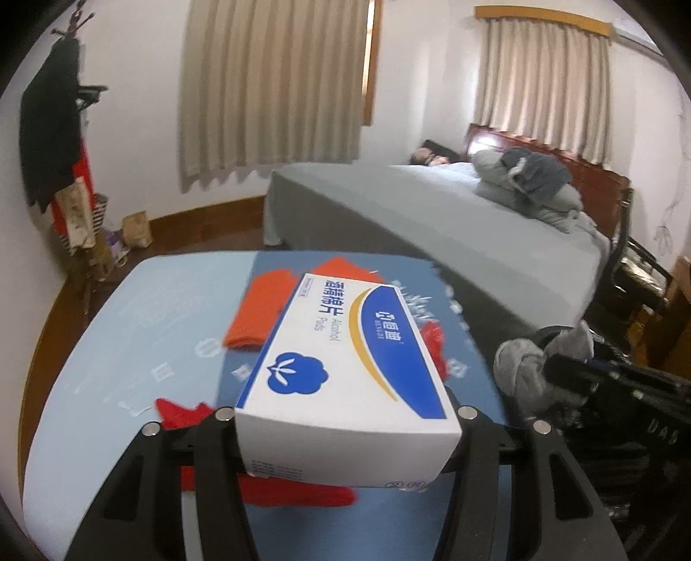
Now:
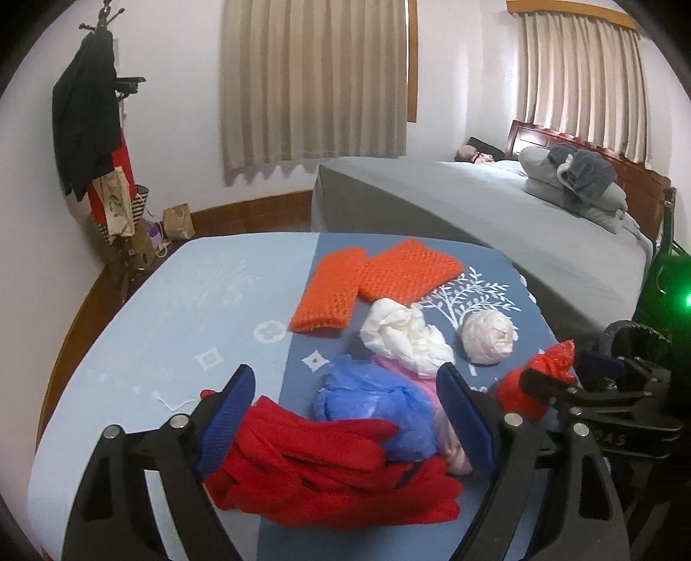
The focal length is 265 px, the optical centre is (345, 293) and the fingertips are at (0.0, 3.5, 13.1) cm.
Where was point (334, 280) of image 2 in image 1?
[263, 300]
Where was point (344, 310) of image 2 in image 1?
[266, 329]
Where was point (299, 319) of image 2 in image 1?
[230, 337]
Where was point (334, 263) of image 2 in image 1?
[264, 283]
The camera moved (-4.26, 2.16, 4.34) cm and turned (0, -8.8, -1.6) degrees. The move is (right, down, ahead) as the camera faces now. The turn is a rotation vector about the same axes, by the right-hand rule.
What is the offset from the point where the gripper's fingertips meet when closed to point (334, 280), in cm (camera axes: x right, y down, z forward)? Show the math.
In image 1: (263, 300)
Lens distortion: too large to triangulate
Estimated depth ≈ 28.6 cm
Right of the camera = (x - centre x) × depth / focal length = (334 - 345) × 28.6 / 265 = -1.2 cm
Down from the camera = (y - centre y) × depth / focal length = (280 - 293) × 28.6 / 265 = -1.4 cm
From the fingertips = (right, down, depth) - fingertips = (-1.2, -1.4, 28.6) - (0.0, 3.5, 13.1) = (-1.2, -4.9, 15.5) cm
Would the fingertips close on that exact spot? no
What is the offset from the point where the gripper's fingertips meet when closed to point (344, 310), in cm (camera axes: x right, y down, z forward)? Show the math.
In image 1: (266, 329)
Lens distortion: too large to triangulate
Estimated depth ≈ 24.4 cm
Right of the camera = (x - centre x) × depth / focal length = (344 - 345) × 24.4 / 265 = -0.1 cm
Down from the camera = (y - centre y) × depth / focal length = (310 - 293) × 24.4 / 265 = 1.6 cm
From the fingertips = (right, down, depth) - fingertips = (-0.1, 1.6, 24.4) - (0.0, 3.5, 13.1) = (-0.1, -1.9, 11.3) cm
Would the fingertips close on that exact spot? no
